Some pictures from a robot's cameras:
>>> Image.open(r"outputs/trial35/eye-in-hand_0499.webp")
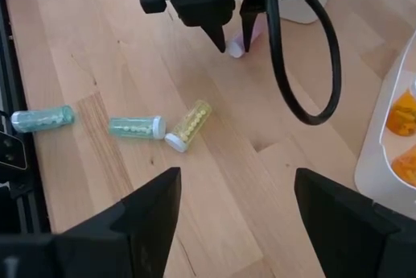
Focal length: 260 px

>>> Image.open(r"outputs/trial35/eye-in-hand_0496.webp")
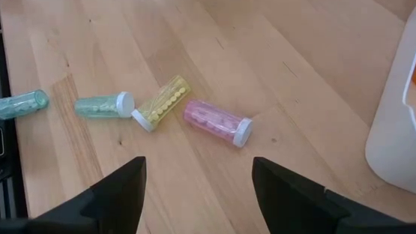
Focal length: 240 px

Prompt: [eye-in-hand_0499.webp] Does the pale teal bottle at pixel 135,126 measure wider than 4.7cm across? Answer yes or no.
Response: No.

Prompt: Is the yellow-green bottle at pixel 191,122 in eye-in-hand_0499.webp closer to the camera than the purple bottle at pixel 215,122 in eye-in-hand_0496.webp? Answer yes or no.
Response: No.

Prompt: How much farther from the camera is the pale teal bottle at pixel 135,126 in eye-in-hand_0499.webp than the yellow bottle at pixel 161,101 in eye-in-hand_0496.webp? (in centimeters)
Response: 4.8cm.

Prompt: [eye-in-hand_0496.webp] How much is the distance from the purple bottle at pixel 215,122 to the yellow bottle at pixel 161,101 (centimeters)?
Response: 6.4cm.

